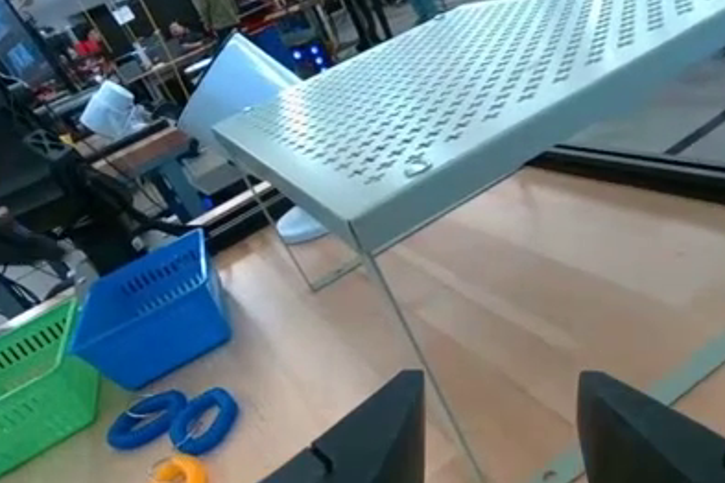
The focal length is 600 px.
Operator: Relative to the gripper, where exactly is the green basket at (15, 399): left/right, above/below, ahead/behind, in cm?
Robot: left 31.8 cm, down 15.9 cm, forward 26.7 cm
